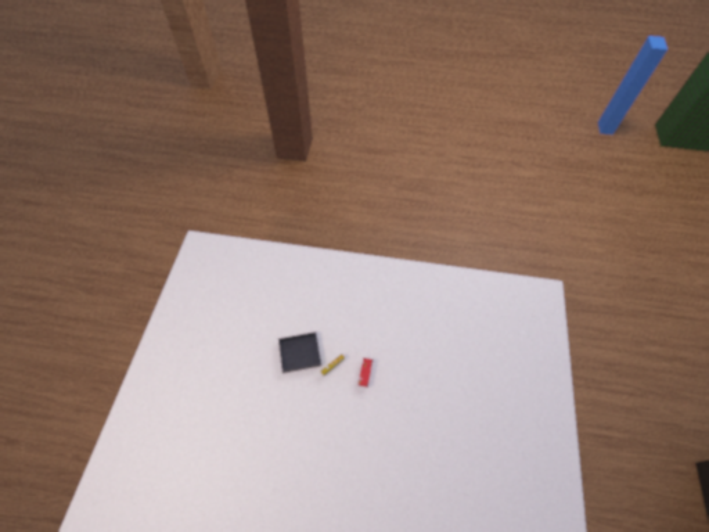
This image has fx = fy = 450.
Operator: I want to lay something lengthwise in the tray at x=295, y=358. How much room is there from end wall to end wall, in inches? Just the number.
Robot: 3.3
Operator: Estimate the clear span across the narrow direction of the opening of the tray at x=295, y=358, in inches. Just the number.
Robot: 2.9
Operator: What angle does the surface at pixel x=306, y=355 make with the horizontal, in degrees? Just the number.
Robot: 1
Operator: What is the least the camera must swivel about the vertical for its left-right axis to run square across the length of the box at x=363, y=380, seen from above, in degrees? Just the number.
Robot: 11
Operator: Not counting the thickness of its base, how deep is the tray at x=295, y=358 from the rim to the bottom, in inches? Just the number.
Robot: 0.5
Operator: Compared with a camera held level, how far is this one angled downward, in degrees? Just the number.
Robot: 59
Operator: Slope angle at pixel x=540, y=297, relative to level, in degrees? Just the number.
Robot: 0
